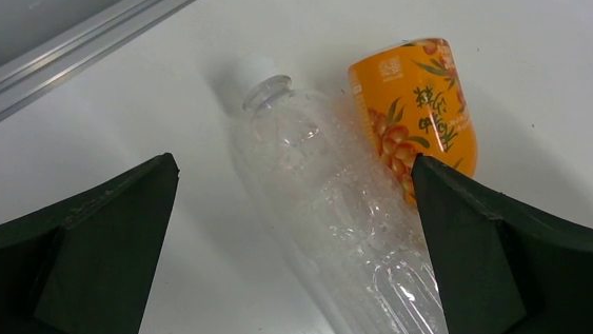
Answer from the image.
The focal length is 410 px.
(1) Swiping on a touchscreen showing this image from the white cap seen at 255,66 straight over to the orange bottle seen at 407,92, would the swipe go left or right? Answer in JSON.
Solution: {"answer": "right"}
(2) Which side of the white cap seen at 255,66, left or right as the camera sees it, would you poke so that it slides farther from the orange bottle seen at 407,92? Answer in JSON.
Solution: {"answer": "right"}
